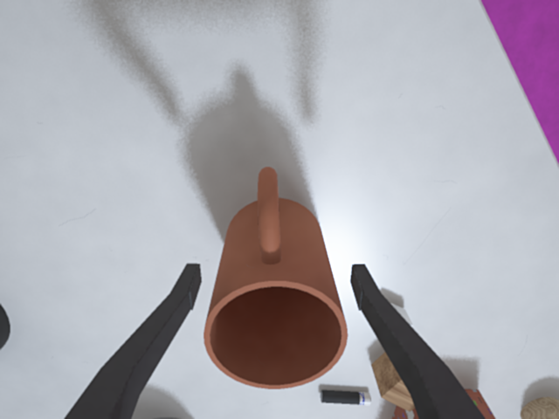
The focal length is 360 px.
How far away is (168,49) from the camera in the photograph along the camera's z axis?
0.202 meters

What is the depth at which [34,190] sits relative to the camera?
236mm

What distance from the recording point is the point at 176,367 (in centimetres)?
30.9

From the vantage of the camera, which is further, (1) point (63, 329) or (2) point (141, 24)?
(1) point (63, 329)

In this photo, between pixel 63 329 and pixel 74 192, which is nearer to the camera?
pixel 74 192

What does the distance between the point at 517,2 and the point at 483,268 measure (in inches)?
44.38

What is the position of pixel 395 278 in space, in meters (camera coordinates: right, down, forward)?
(0.089, 0.053, 0.273)

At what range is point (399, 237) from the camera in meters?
0.257

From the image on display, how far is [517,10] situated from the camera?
103.8 centimetres

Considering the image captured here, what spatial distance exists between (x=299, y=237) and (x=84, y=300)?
0.188 metres

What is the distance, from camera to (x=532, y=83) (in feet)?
3.693

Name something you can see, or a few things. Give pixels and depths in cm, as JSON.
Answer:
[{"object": "mug", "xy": [274, 317], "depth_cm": 23.2}, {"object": "battery", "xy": [345, 397], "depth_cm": 31.7}]

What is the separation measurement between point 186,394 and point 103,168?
21.7 centimetres

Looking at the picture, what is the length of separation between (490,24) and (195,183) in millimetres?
198

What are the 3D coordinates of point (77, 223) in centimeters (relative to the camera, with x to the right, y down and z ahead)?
(-14.0, 1.0, 24.7)

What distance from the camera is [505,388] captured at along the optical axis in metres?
0.329

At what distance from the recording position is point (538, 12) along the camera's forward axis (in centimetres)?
104.1

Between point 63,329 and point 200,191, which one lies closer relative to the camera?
point 200,191
